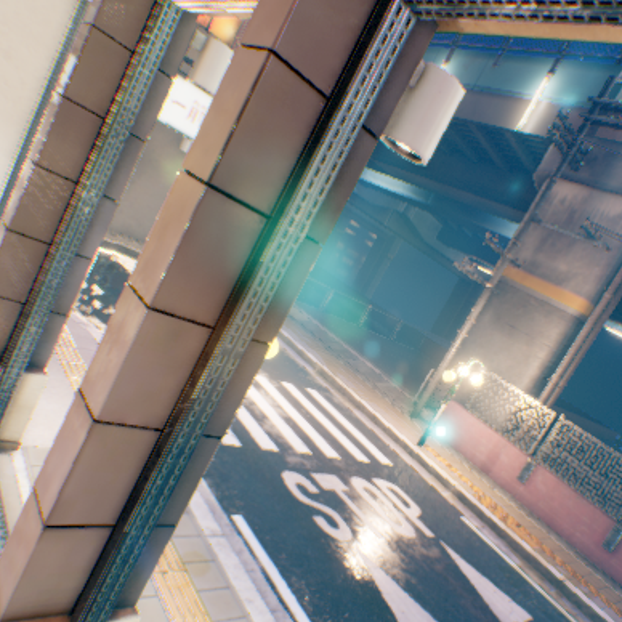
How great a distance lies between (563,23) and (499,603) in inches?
298

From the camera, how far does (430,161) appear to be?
80.5ft

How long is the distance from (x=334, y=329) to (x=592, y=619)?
14631mm

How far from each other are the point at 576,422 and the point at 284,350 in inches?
1070

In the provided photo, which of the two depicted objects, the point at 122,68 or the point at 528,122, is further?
the point at 528,122

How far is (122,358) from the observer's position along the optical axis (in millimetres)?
2347

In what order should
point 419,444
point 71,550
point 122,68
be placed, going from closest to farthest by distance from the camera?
point 71,550, point 122,68, point 419,444

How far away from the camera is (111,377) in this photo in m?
2.38

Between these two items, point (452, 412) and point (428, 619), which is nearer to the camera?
point (428, 619)

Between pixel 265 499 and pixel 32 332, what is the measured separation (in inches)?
137

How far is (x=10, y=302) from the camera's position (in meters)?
4.81

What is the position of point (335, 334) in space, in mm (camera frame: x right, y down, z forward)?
(1083, 993, 19989)

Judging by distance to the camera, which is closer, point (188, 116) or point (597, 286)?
point (597, 286)

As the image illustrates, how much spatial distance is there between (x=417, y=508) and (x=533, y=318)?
7460mm

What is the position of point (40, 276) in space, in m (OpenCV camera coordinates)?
(-2.24, -0.25, 4.83)

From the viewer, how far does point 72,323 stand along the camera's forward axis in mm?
8978

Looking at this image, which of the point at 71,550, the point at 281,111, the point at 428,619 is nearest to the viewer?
the point at 281,111

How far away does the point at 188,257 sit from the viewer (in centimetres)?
230

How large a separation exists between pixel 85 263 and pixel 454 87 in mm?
3635

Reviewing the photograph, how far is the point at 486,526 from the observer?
9.29 metres

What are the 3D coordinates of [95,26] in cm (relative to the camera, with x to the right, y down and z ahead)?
(-156, -210, 442)

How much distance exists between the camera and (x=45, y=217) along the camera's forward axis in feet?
15.4

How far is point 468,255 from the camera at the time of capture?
42.4 metres
